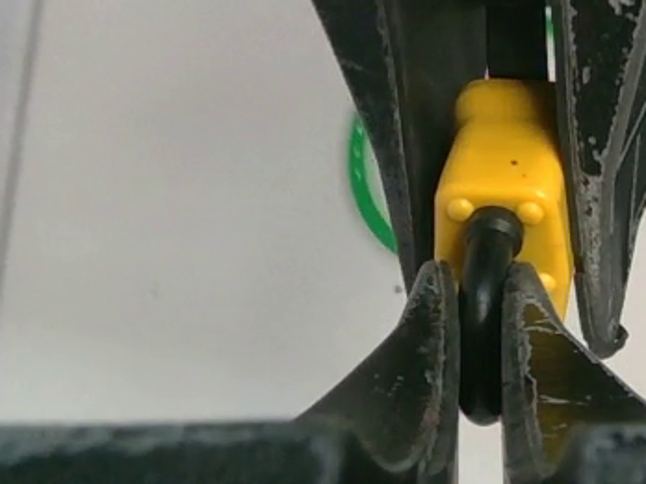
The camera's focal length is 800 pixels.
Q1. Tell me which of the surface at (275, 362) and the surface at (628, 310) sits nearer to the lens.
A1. the surface at (628, 310)

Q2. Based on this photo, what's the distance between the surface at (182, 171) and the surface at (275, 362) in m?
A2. ~0.181 m

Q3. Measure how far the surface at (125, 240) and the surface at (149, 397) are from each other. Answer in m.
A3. ~0.134 m

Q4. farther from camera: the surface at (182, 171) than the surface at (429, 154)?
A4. yes

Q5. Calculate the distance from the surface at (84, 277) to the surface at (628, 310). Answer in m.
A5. ~0.475 m

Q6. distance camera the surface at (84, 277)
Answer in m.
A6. ~0.756 m

